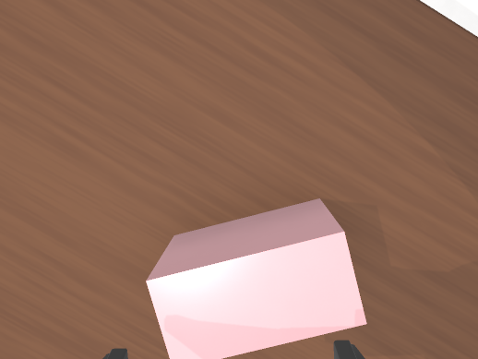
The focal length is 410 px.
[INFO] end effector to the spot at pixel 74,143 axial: 11.0 cm
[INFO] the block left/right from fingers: right by 1.1 cm
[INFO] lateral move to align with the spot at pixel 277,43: right by 2.6 cm
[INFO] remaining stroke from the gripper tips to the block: 3.3 cm
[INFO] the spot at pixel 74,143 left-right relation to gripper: left
